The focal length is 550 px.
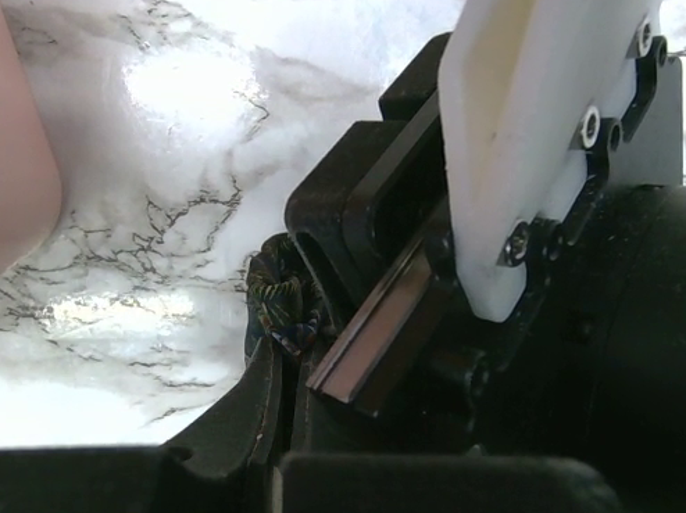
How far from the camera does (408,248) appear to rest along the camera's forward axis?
0.226ft

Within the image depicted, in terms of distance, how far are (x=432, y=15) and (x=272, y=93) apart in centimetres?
5.6

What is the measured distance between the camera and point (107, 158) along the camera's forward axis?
6.74 inches

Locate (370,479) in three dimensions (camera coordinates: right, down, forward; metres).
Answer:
(0.002, 0.013, 0.032)

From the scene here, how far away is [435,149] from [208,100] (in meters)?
0.117

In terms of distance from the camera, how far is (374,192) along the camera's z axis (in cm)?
6.8

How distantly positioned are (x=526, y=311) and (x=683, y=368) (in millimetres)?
20

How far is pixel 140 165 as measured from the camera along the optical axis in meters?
0.173

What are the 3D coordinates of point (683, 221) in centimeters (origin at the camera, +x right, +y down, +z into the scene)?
(4.6, -0.5, 7.5)

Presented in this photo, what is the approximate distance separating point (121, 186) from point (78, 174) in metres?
0.014

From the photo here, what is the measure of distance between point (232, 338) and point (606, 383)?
0.140 metres

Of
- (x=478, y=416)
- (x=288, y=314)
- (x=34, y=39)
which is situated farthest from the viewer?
(x=34, y=39)

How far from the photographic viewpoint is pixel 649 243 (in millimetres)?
74

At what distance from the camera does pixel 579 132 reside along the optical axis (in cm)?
6.6

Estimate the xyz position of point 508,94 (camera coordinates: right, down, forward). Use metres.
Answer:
(0.015, -0.015, 0.051)

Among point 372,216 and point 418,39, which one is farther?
point 418,39

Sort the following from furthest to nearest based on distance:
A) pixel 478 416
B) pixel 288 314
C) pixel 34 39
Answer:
1. pixel 34 39
2. pixel 288 314
3. pixel 478 416

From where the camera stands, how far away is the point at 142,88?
168 mm

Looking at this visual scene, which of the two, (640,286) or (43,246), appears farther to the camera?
(43,246)

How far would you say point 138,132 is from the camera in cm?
17.1

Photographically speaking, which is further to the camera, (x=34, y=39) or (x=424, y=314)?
(x=34, y=39)

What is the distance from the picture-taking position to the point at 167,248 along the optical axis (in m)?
0.180
